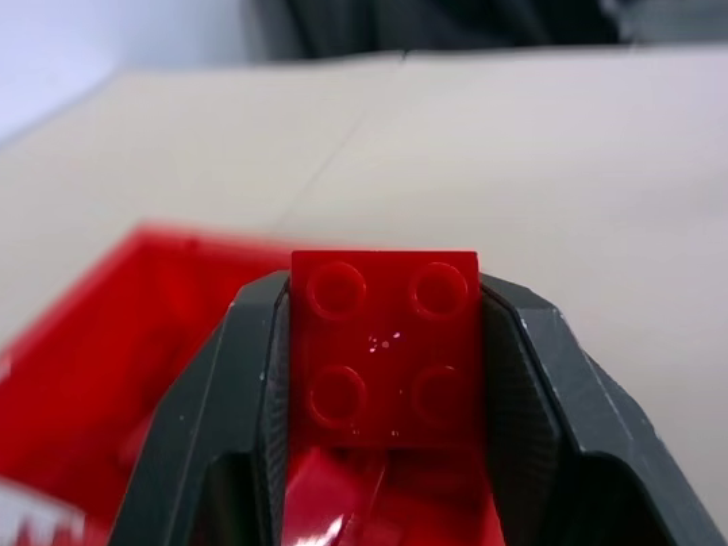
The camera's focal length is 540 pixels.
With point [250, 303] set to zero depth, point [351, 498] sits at 8.6 cm.
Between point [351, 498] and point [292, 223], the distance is 22.4 cm.
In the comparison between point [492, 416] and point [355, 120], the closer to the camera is point [492, 416].
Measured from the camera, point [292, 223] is 35.8 cm away.
